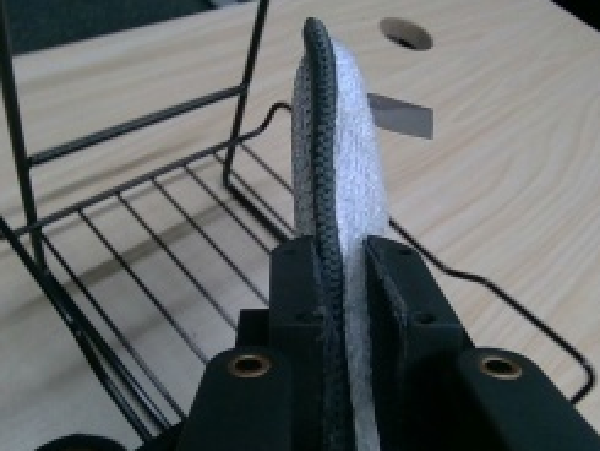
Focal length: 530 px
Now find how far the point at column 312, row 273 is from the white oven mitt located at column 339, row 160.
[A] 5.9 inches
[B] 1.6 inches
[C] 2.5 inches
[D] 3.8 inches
B
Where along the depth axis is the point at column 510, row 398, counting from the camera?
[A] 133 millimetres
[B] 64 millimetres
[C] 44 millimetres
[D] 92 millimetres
B
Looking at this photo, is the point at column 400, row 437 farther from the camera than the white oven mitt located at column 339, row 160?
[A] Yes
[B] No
B
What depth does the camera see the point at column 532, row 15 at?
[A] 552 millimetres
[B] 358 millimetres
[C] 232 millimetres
A
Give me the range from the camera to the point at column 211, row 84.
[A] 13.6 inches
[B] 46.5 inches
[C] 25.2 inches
A
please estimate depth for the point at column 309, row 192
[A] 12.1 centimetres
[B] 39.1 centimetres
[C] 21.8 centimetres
A
